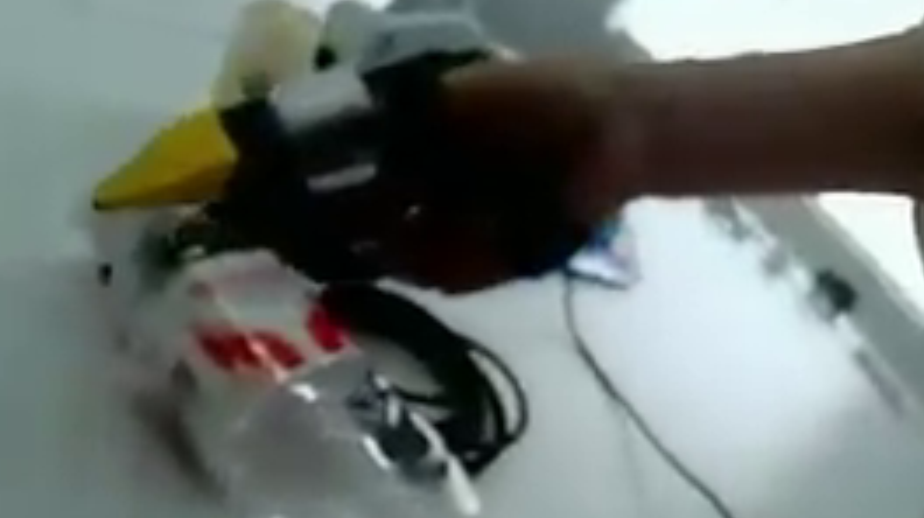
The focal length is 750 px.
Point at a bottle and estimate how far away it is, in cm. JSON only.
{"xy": [341, 484], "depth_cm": 21.4}
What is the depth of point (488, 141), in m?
0.277
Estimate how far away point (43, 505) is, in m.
0.189
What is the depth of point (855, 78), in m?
0.251
